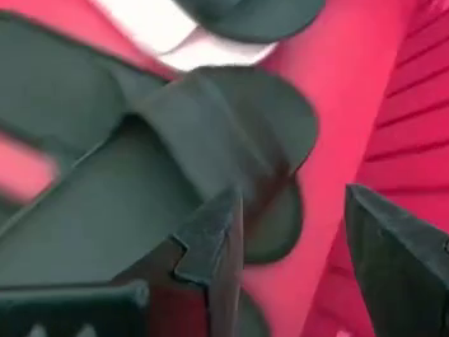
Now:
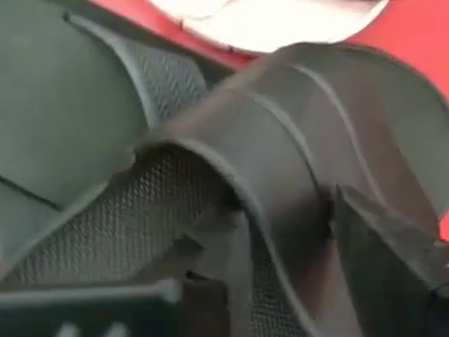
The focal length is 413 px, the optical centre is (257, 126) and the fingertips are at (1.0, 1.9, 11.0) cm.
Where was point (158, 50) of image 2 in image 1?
[138, 74]
